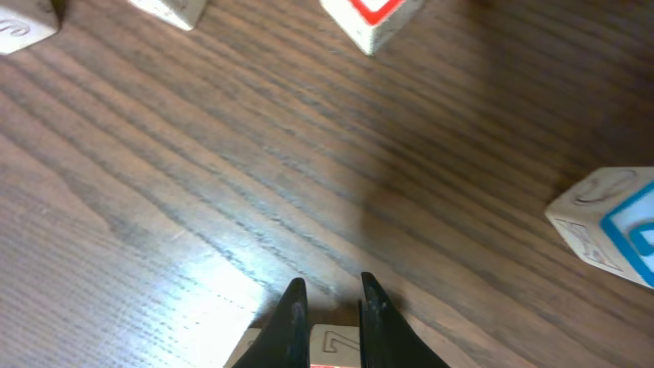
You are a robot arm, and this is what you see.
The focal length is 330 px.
The gripper, to aim squarely at the cube @ (28, 16), must move in the image up.
Measured at the fingertips, my distance to the block @ (600, 215) is 95 millimeters.
The cube @ (28, 16) is positioned to the gripper's left.
